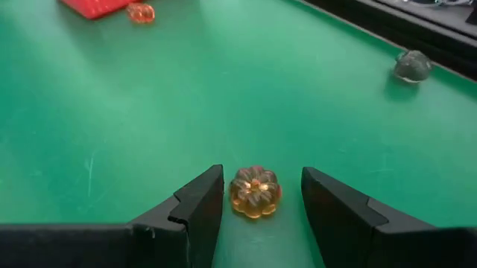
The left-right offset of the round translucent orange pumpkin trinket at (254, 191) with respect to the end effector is 0.2 in left.
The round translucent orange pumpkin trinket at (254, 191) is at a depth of 4.1 in.
